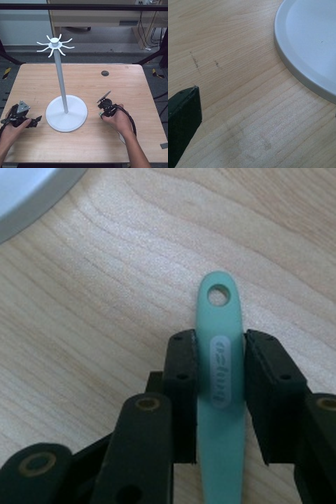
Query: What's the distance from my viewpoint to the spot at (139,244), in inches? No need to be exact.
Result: 4
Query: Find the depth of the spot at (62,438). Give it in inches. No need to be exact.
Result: 5
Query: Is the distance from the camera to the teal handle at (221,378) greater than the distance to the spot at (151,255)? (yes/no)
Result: no
